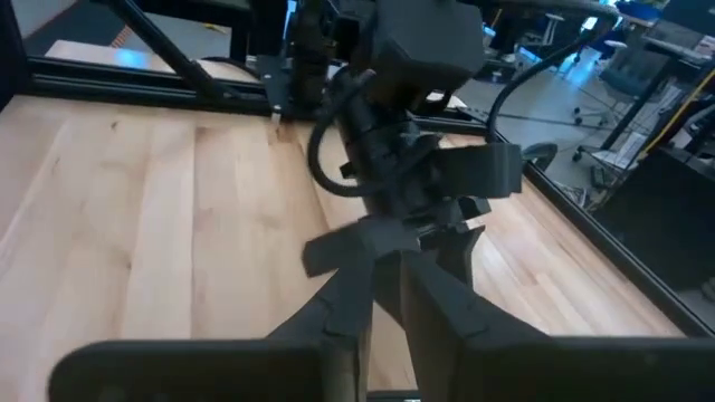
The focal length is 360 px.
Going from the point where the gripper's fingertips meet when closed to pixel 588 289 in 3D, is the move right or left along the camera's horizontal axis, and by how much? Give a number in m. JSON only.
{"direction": "right", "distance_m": 0.270}

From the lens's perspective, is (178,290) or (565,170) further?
(565,170)

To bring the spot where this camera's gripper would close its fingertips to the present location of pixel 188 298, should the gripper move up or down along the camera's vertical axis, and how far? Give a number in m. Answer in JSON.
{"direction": "down", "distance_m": 0.057}

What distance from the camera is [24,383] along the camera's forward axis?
218 mm

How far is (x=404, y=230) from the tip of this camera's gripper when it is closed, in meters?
0.089

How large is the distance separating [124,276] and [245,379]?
1.009 ft

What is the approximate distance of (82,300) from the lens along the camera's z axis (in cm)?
26.4

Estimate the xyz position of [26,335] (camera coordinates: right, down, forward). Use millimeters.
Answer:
(-216, 87, 238)

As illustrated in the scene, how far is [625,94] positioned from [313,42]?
3.802m

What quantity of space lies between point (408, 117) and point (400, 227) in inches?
3.56

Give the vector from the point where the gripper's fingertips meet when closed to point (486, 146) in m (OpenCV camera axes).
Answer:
(0.068, -0.052, 0.107)

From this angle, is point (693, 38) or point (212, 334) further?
point (693, 38)

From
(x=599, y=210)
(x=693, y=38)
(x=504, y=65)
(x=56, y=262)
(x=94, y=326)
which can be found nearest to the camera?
(x=94, y=326)

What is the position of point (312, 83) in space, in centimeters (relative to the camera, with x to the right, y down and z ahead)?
(-6.2, -17.6, 53.2)

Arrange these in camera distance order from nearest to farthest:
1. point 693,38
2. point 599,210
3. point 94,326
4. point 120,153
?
point 94,326, point 120,153, point 599,210, point 693,38

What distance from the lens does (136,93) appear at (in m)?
0.466

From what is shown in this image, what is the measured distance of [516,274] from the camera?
1.372 ft

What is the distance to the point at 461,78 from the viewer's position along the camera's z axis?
0.627 ft

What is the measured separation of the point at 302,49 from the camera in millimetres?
501

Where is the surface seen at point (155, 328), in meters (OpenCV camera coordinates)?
(-0.145, 0.092, 0.264)

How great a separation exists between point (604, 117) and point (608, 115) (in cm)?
6.8

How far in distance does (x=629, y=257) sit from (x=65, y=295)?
618mm

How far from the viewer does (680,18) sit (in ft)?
8.083

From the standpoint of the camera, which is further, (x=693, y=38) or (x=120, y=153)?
(x=693, y=38)

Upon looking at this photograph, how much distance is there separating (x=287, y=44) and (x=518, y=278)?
429mm

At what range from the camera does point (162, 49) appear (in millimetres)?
443

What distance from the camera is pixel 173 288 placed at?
291mm
